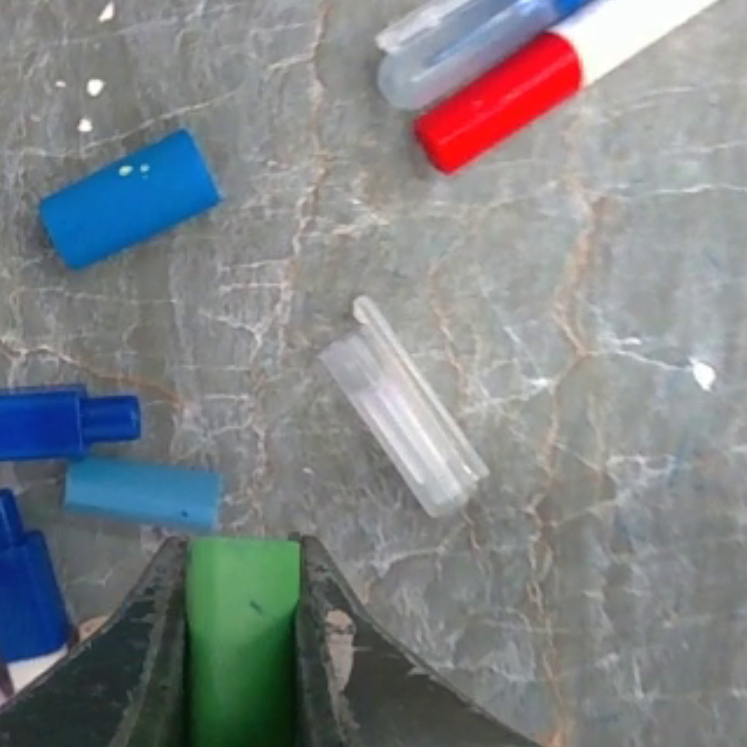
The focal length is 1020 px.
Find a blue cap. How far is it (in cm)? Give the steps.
Pixel: (148, 193)
Edges: (50, 240), (205, 163)
Size in pixels = sqrt((205 - 50)^2 + (240 - 163)^2) = 173 px
True size ≈ 3.1 cm
Distance from the camera = focal length * true size / size in pixels = 1020 * 3.1 / 173 = 18.3 cm
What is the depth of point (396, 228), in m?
0.197
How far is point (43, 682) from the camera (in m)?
0.092
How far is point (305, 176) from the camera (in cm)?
19.5
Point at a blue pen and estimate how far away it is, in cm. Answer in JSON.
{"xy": [499, 8], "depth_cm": 18.1}
